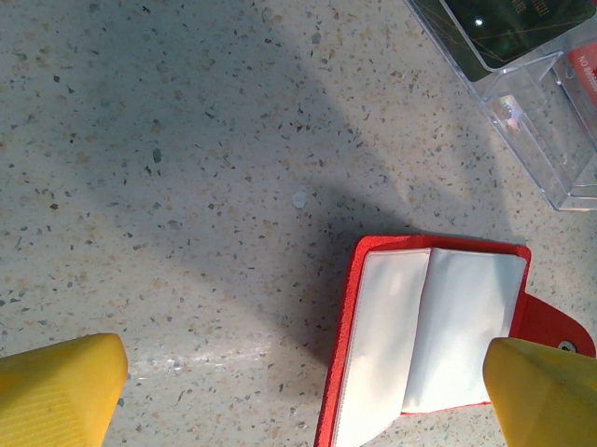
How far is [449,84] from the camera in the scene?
18.9 centimetres

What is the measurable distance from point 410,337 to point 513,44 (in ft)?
0.498

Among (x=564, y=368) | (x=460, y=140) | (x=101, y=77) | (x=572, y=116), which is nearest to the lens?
(x=564, y=368)

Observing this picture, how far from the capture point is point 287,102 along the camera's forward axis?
159 mm

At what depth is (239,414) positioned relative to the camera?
175mm

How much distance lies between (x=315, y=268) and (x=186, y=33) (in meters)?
0.115

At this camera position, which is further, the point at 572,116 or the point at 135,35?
the point at 572,116

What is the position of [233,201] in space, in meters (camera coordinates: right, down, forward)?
(-0.028, -0.009, 0.158)

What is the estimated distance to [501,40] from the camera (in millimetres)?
168

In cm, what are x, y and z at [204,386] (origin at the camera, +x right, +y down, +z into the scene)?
(-4.3, 7.5, 16.6)

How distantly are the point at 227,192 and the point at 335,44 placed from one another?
0.271 ft

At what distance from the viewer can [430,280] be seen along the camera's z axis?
0.194 meters

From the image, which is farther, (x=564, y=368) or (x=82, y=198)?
(x=82, y=198)

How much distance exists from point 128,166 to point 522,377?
5.60 inches

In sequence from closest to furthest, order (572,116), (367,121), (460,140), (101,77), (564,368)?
(564,368)
(101,77)
(367,121)
(460,140)
(572,116)

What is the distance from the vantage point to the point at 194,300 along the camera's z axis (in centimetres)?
15.8

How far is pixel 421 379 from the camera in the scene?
200 mm

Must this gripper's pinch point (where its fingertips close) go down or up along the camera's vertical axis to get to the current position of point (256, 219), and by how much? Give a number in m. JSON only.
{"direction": "up", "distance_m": 0.036}

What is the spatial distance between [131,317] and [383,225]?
12.5 centimetres

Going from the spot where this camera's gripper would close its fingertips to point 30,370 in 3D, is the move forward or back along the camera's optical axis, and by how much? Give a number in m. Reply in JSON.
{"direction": "back", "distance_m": 0.023}

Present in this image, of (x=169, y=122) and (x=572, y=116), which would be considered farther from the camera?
(x=572, y=116)

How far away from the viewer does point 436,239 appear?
198 millimetres

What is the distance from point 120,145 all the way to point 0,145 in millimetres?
38

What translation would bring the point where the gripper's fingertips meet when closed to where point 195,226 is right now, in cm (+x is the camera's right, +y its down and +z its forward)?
(-4.5, -3.3, 6.0)

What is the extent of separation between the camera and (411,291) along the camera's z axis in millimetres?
186

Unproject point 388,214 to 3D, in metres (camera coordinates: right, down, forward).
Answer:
(0.047, -0.004, 0.188)

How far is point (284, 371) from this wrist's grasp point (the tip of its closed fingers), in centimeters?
9.6
